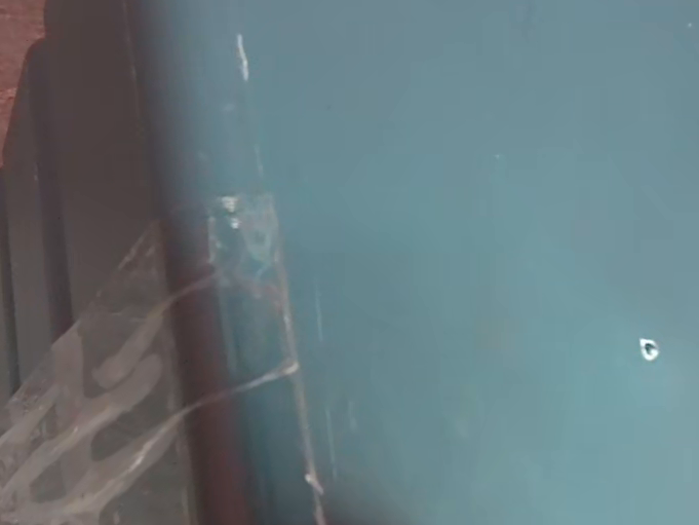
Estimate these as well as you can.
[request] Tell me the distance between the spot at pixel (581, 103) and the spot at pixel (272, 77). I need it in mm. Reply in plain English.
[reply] They're about 75 millimetres apart.
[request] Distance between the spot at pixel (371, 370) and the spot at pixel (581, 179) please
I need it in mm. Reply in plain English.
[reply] My estimate is 68 millimetres.
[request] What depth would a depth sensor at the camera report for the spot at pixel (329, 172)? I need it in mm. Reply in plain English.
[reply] 113 millimetres or so.
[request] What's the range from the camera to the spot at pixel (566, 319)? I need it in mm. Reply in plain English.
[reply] Estimated at 135 millimetres.
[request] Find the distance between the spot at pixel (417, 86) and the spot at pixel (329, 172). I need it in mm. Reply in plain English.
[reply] That's roughly 28 millimetres.
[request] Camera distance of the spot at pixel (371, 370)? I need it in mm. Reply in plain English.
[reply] Estimated at 106 millimetres.
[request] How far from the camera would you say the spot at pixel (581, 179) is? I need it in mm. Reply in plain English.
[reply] The spot at pixel (581, 179) sits about 149 millimetres away.
